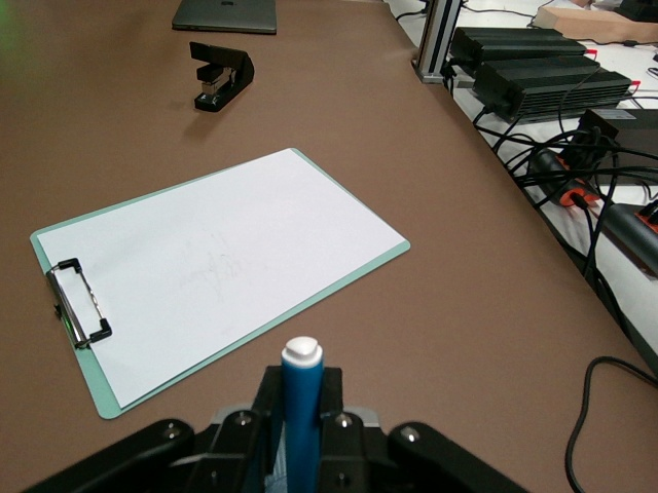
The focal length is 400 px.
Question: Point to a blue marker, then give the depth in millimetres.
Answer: x=301, y=412, 145 mm

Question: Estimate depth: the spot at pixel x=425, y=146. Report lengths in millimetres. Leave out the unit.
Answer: 568

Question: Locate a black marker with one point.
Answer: Black marker not visible

